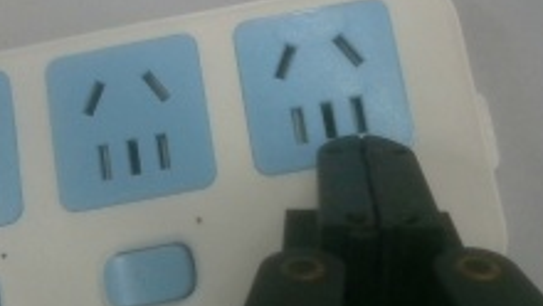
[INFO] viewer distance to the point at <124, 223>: 11.4cm
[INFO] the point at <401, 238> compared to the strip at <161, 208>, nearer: the point at <401, 238>
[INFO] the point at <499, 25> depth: 14.0cm
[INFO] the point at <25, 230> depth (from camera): 11.6cm
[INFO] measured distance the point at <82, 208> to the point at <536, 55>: 11.9cm
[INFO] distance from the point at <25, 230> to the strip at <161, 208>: 2.9cm
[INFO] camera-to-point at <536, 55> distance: 13.8cm
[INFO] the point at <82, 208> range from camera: 11.5cm
